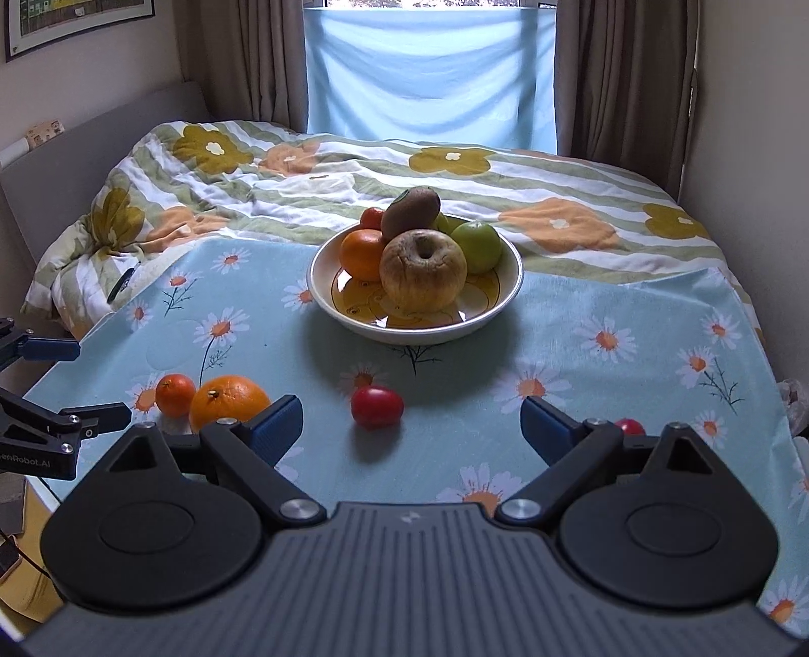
The green fruit at (476, 245), compared to the small mandarin, appears on the right side in the image.
Since the red tomato at (376, 407) won't move, the cream bowl at (506, 297) must go to the left in the image to meet it.
The vertical direction in the picture that takes the red tomato at (376, 407) to the green fruit at (476, 245) is up.
